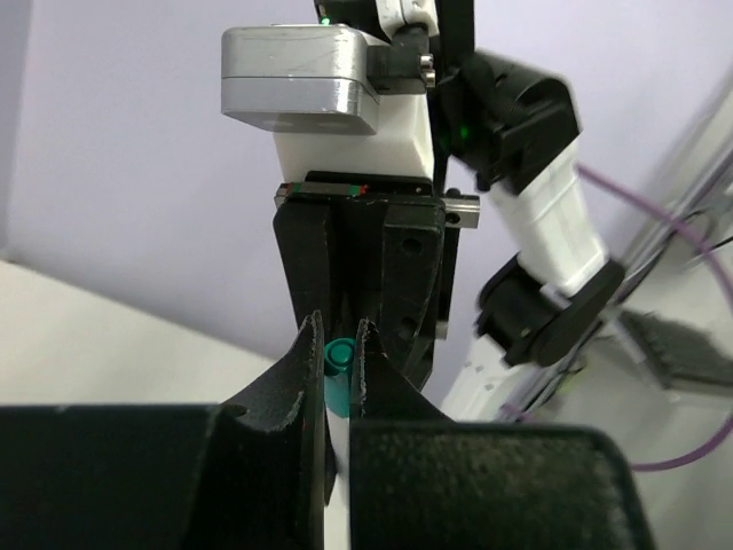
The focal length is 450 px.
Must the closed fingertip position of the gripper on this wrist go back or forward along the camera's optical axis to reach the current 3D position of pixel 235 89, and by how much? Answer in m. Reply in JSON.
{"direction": "back", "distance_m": 0.025}

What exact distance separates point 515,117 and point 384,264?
0.135 metres

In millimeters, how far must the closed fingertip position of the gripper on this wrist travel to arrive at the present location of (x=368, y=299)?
48

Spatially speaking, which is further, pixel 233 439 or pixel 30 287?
pixel 30 287

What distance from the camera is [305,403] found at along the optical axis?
0.081 m

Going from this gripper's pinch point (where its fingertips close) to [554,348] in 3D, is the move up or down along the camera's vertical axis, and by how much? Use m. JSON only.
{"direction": "down", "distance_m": 0.052}

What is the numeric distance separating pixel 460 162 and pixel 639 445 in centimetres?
111.8

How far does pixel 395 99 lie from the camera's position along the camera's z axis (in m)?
0.148

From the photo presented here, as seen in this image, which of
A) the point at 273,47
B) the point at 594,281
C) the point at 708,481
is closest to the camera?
the point at 273,47

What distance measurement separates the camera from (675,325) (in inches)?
32.15

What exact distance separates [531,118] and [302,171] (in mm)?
140

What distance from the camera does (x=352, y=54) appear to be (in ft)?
0.388

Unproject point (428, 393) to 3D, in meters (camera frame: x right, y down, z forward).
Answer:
(0.131, 0.237, 0.917)

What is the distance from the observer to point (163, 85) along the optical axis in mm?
670

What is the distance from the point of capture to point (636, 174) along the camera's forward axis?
0.754 meters

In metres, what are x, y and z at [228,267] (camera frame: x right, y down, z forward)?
(-0.242, -0.018, 0.794)

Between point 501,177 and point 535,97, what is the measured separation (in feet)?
0.150

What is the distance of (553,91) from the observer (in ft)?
0.817

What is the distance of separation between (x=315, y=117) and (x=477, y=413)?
0.455m

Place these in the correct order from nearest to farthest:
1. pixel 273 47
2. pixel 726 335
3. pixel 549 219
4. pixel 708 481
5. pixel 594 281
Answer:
pixel 273 47 → pixel 549 219 → pixel 594 281 → pixel 726 335 → pixel 708 481

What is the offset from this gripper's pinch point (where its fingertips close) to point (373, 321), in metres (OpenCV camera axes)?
(0.010, 0.002, 0.052)

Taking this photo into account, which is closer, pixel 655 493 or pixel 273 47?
pixel 273 47

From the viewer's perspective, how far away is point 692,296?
906 millimetres

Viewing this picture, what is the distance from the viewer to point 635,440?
3.523 ft

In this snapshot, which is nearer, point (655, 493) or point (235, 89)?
point (235, 89)

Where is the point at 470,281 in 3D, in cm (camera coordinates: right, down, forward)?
(18.9, 0.6, 80.4)

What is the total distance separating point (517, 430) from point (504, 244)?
778mm
